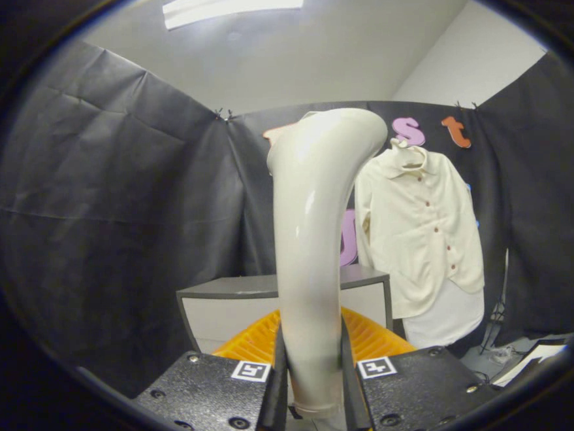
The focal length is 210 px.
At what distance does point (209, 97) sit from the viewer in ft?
5.903

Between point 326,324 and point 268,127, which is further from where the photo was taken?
point 268,127

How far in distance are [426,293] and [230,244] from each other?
745 millimetres

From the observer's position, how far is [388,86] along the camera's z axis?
77.07 inches

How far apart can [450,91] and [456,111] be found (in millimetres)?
615

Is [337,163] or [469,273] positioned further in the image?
[469,273]

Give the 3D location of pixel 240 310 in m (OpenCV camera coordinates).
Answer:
(-0.112, 0.248, 0.439)

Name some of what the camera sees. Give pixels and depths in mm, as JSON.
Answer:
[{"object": "cream button-up shirt", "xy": [420, 235], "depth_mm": 550}, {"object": "cream garment steamer", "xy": [313, 235], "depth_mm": 100}, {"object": "grey-topped cabinet", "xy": [230, 303], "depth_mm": 443}, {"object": "white cloth", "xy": [446, 317], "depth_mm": 452}]

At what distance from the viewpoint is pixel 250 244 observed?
0.938 m

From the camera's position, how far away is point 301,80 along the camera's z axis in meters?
1.859

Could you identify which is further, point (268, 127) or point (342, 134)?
point (268, 127)

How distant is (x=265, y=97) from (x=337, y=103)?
1173 millimetres

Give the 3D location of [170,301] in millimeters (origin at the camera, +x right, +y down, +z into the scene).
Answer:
(-387, 313, 568)

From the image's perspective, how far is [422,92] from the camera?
1639 mm

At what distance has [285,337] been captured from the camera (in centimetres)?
9.8

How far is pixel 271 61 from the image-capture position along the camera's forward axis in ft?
5.393

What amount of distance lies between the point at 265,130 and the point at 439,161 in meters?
0.892

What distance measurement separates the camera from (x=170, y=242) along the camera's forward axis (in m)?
0.648
